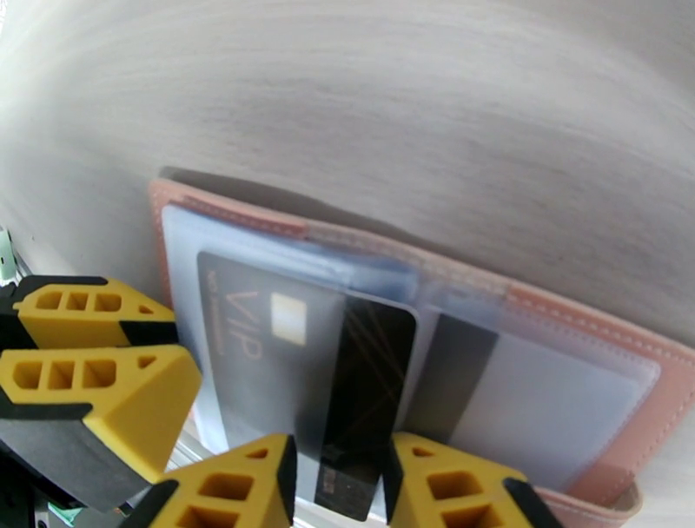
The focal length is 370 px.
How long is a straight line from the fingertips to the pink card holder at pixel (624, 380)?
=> Approximately 7.1 cm
